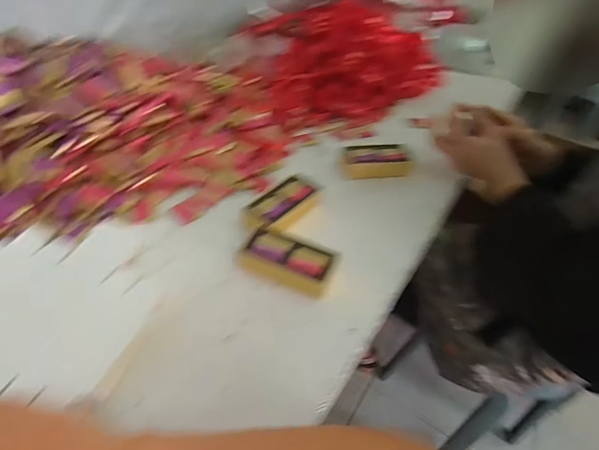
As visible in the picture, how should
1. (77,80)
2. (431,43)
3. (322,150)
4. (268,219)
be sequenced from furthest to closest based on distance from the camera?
1. (431,43)
2. (322,150)
3. (77,80)
4. (268,219)

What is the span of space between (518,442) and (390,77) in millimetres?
1010

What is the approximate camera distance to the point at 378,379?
112.8cm

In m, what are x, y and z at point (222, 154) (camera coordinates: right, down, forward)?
(-0.125, -0.115, 0.619)

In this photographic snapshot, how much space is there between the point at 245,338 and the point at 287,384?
6.7cm

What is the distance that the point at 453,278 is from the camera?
0.671m

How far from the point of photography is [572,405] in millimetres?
1036

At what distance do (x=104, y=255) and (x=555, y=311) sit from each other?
2.989ft

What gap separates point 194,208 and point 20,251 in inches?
8.42

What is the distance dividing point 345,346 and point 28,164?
477mm

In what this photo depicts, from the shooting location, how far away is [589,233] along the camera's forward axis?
0.627 m

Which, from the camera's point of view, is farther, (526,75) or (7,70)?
(526,75)

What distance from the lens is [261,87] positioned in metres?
0.762

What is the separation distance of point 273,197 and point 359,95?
0.387 m

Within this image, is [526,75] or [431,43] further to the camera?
[526,75]

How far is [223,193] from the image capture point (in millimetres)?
581

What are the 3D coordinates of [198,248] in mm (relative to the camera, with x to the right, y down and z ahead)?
(-122, 29, 463)

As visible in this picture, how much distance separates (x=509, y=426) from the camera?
105.2cm

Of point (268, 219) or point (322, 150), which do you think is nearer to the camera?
point (268, 219)

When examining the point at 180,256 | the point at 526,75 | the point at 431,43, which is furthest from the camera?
the point at 526,75

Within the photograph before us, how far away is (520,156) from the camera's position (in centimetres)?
82.7

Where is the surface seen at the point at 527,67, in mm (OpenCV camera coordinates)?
(1262, -871, 2117)

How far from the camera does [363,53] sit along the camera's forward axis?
818 mm
